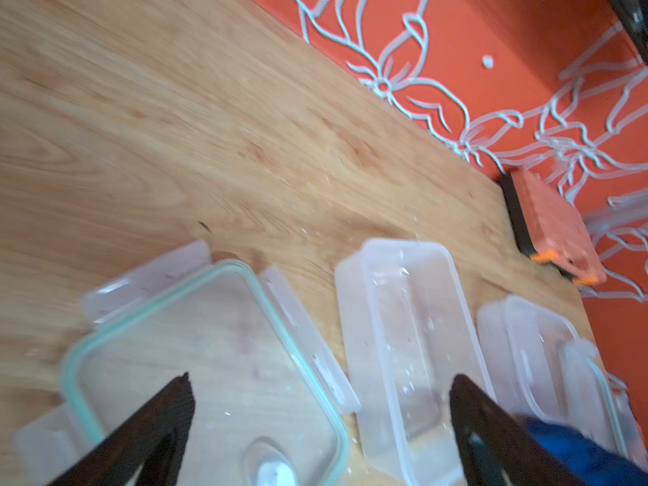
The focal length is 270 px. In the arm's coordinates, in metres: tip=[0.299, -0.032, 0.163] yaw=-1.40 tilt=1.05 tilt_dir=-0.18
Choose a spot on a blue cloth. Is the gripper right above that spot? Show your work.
Blue cloth: pixel (590, 461)
Spot straight below the gripper: (218, 387)
Gap right in the image ≈ 0.394 m
Gap up in the image ≈ -0.070 m
Image right, in the arm's axes = (cos(yaw), sin(yaw)) = (cos(-1.40), sin(-1.40)) = (0.170, -0.985)
Image up, in the arm's axes = (-sin(yaw), cos(yaw)) = (0.985, 0.170)
Move = gap right × image right + gap up × image up = 0.394 × (0.170, -0.985) + (-0.070) × (0.985, 0.170) = (-0.002, -0.400) m
New position = tip + move = (0.299, -0.032) + (-0.002, -0.400) = (0.297, -0.432) m
Length of the move = √((-0.002)² + (-0.400)²) = 0.400 m
Lined up (within 0.02 m)? 0.400 ≥ 0.02, so no
